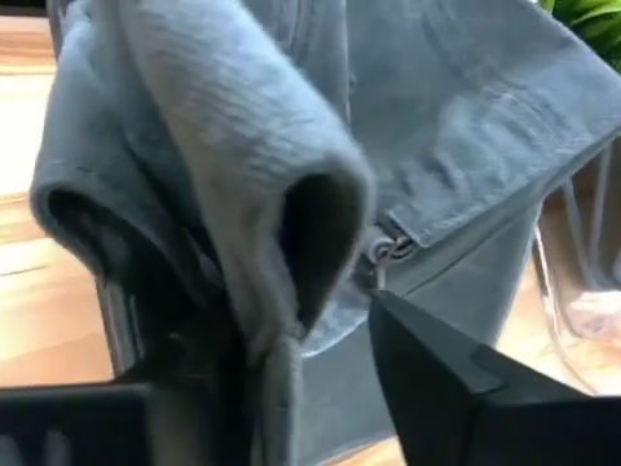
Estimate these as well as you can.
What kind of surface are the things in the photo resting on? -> A light wooden surface
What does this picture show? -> A gripper's dark fingers are at a bunched-up grey-blue fabric item with a metal ring or clasp, with some clear plastic and green leaves at the right edge.
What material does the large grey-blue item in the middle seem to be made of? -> Fabric
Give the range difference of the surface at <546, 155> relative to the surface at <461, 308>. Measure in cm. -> -3.5cm
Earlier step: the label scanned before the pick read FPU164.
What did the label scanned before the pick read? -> FPU164
